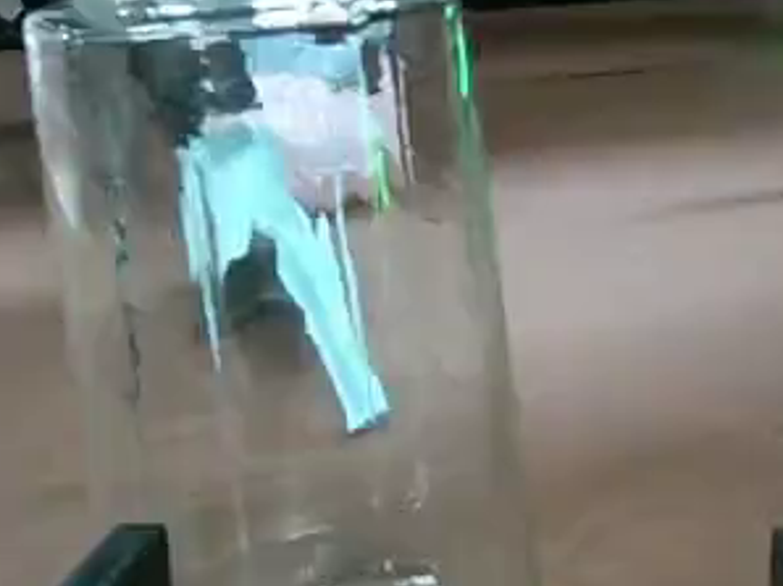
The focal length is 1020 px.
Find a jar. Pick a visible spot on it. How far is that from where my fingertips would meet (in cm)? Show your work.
Where the fingertips would meet: pixel (476, 542), depth ≈ 15.6 cm
Jar: pixel (253, 77), depth ≈ 15.0 cm
Ahead = object depth − fingertip depth = 15.0 − 15.6 = -0.6 cm
Right of the fingertips ≈ -3.2 cm
Down from the fingertips ≈ -7.0 cm
Straight-line distance = √(ahead² + right² + down²) = √((-0.6)² + (-3.2)² + (-7.0)²) = 7.7 cm
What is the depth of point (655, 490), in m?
0.286
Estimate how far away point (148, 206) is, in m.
0.158
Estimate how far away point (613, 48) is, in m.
1.023
